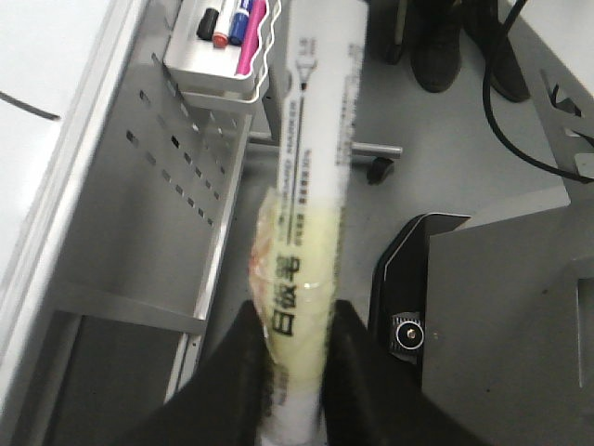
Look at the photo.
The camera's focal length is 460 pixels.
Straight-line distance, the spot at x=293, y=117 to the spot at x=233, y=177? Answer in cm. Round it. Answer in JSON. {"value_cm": 62}
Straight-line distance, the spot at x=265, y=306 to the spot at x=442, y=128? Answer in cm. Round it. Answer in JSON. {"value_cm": 114}
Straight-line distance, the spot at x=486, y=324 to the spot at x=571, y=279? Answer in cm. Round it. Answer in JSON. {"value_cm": 17}
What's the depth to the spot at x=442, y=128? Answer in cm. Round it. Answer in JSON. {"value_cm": 116}
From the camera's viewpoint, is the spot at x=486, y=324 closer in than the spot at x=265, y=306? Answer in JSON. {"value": false}
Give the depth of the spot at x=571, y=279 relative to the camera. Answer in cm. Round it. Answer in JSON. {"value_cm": 49}
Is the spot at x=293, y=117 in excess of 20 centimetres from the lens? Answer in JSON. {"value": false}
